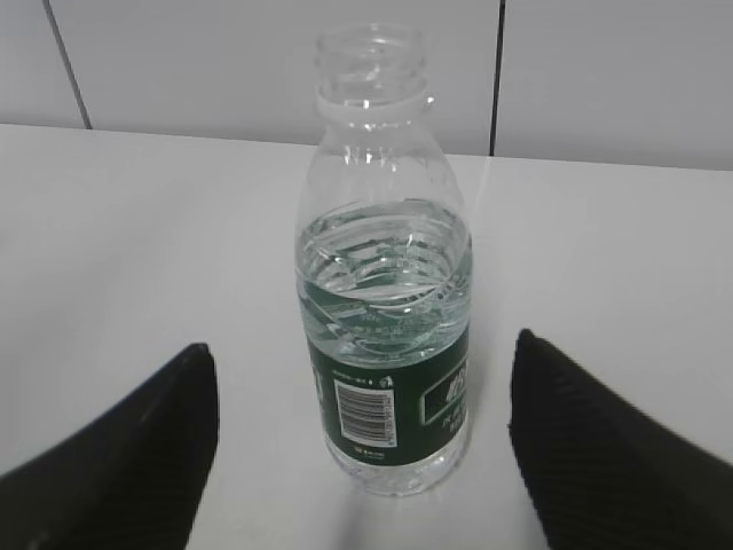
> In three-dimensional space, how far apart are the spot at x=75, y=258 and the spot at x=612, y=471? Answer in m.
0.390 meters
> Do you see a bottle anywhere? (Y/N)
Y
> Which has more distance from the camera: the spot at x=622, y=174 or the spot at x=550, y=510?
the spot at x=622, y=174
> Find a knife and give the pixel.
not found
